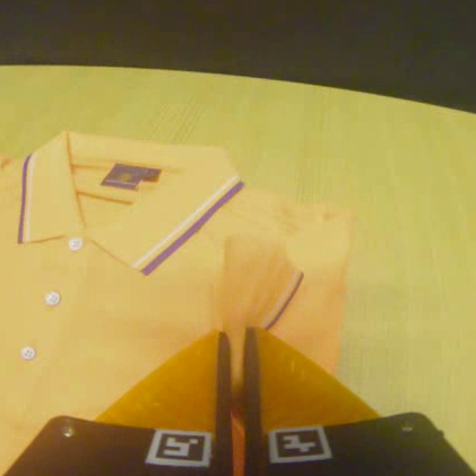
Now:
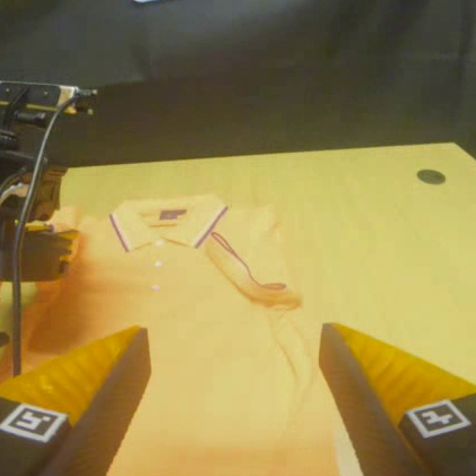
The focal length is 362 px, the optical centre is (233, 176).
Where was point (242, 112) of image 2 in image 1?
[314, 16]
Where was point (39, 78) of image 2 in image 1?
out of view
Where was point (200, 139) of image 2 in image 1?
[234, 51]
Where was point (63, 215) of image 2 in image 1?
out of view
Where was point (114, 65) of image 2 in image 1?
out of view
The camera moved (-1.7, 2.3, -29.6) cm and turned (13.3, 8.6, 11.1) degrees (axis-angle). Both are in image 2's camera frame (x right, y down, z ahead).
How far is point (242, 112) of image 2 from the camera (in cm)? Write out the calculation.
Match in image 1: (314, 16)
Lens distortion: too large to triangulate
Depth by eye ≈ 68.2 cm
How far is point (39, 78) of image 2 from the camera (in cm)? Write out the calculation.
Match in image 1: out of view, so can't triangulate
Depth by eye ≈ 63.1 cm
